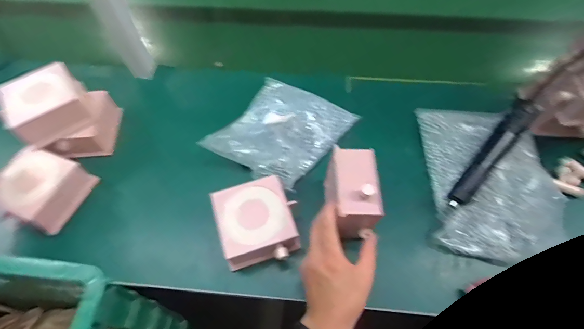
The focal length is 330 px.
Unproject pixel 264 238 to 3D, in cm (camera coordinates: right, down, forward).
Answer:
(-3.8, 10.2, 45.5)

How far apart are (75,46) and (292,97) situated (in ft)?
1.662

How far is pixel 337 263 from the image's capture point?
1.297 ft

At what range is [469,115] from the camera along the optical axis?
58.1 cm

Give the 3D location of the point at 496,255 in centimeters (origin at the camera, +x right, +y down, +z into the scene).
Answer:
(29.9, 13.3, 47.9)

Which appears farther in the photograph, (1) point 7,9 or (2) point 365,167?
(1) point 7,9

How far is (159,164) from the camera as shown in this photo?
0.596 m

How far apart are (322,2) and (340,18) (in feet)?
0.249

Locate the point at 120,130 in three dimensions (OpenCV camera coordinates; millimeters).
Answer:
(-318, -63, 610)

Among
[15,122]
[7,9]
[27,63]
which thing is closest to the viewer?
[15,122]

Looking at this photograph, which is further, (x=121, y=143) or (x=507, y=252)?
(x=121, y=143)

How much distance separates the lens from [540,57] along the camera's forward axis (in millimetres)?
877

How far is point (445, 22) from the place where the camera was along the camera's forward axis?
2.544 ft

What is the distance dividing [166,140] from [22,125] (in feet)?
0.683

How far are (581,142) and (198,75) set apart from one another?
0.704m

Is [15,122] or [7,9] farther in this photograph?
[7,9]

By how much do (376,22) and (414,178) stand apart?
48.8 cm

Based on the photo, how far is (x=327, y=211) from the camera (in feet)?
1.383

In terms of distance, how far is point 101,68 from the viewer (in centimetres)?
69.7

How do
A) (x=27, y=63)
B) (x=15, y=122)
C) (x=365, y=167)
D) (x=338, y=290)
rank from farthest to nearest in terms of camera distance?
(x=27, y=63), (x=15, y=122), (x=365, y=167), (x=338, y=290)

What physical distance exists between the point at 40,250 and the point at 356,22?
835 millimetres

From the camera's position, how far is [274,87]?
636 millimetres

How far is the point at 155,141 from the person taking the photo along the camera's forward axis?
0.603m
